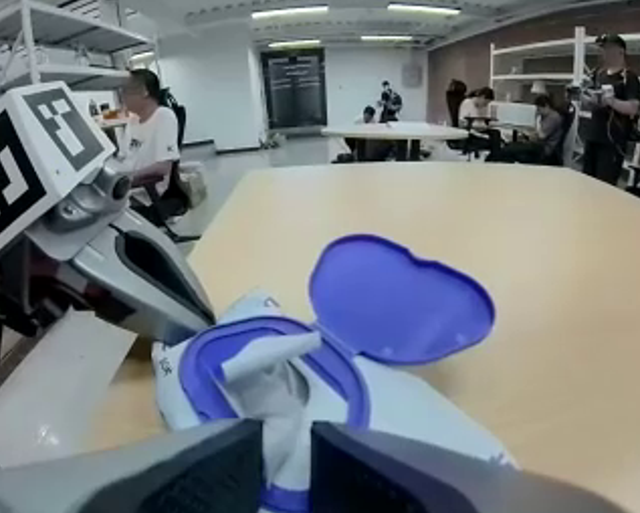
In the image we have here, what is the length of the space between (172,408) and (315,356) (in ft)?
0.259

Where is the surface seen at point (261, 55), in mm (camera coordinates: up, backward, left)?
(3786, -5081, 1013)

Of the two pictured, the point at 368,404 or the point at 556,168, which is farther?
the point at 556,168

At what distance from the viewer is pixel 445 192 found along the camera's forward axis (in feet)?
1.933

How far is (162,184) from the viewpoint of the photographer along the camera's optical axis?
69.19 inches

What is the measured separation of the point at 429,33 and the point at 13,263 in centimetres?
700.7

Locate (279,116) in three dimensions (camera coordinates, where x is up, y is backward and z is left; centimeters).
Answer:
(266.1, -544.9, 72.0)

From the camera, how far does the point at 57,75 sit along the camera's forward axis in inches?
59.81

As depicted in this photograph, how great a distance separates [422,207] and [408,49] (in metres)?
6.242

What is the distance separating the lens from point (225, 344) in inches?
6.25

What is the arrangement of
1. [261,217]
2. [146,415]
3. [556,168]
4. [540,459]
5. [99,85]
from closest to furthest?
[540,459]
[146,415]
[261,217]
[556,168]
[99,85]

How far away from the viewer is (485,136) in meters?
3.503

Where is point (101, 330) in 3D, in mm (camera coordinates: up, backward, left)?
(-406, -1403, 1201)

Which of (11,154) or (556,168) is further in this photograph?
(556,168)

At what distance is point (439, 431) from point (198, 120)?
6539 millimetres

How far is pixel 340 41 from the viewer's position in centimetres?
513.5

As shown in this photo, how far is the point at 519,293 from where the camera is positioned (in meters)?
0.277

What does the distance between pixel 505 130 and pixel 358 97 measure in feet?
9.132

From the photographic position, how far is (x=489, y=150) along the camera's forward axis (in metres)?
3.549

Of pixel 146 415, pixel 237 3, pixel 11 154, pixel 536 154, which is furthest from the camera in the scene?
pixel 237 3

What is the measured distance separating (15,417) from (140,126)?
1.782 metres

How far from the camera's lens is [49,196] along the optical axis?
116mm

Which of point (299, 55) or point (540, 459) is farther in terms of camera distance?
point (299, 55)
